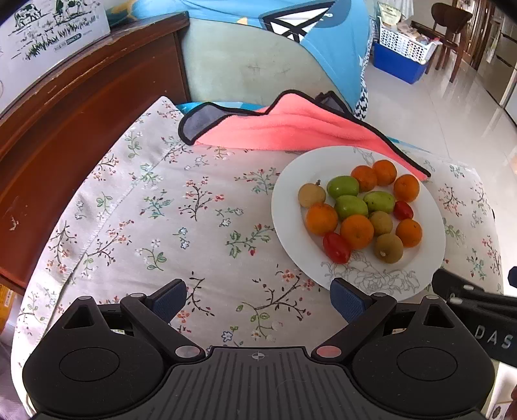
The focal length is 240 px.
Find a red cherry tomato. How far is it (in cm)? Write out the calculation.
Location: (336, 247)
Opposite edges: (324, 235), (348, 260)
Span in pixels = √((348 - 324)² + (260 - 235)²) = 35 px
Real span ≈ 3.2 cm
Depth = focal length · real span / span in pixels = 240 · 3.2 / 35 = 21.9 cm
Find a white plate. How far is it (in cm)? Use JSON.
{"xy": [403, 279], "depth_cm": 19.6}
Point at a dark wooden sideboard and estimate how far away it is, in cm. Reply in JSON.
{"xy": [61, 127], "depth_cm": 19.4}
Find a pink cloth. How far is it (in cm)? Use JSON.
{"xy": [295, 124], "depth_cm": 30.0}
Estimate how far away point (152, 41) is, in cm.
26.4
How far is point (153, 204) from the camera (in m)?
0.27
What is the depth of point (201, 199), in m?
0.27
